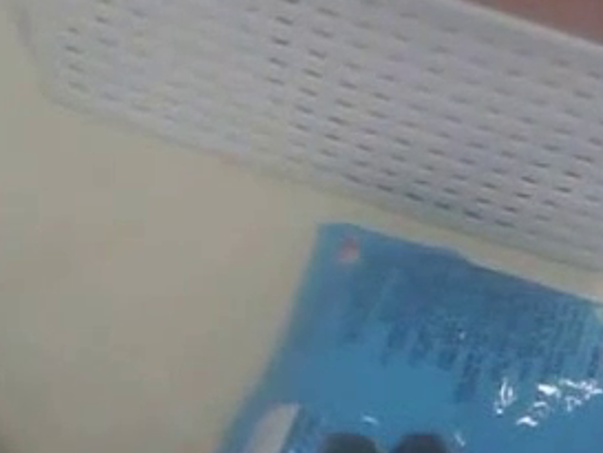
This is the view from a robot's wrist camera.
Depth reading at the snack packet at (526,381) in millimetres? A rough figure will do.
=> 254 mm.
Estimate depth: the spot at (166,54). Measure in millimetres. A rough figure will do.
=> 293 mm.
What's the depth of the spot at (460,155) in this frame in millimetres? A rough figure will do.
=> 301 mm.
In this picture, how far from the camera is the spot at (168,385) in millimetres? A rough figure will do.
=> 282 mm.
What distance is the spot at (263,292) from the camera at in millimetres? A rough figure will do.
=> 304 mm.
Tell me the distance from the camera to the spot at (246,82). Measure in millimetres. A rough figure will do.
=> 294 mm.
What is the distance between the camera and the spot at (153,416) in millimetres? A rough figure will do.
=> 276 mm.
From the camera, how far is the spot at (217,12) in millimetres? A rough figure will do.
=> 274 mm.
